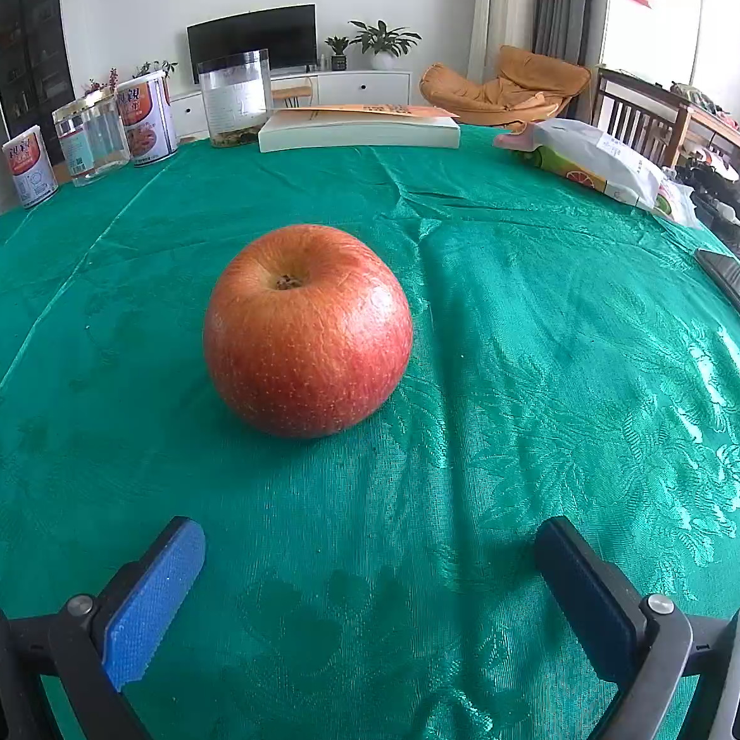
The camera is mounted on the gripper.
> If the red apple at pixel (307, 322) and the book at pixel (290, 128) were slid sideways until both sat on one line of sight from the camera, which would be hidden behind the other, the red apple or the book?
The book.
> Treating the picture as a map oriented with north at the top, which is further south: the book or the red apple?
The red apple.
